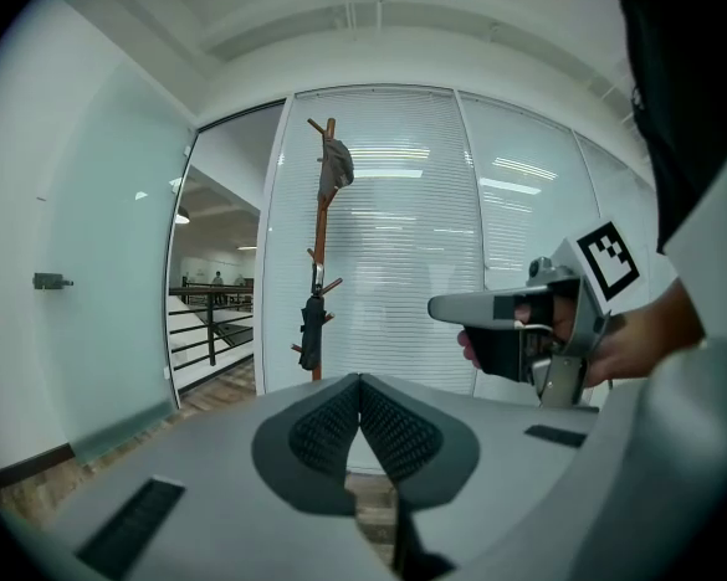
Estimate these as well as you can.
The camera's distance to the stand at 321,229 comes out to 22.9 in.
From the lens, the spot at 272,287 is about 33.9 in away.
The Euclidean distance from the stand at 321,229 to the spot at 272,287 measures 17.9 in.
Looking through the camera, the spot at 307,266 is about 33.5 in away.
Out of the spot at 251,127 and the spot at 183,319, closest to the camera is the spot at 251,127.
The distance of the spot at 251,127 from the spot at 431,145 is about 59.7 in.
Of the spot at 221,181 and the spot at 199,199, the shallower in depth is the spot at 221,181.
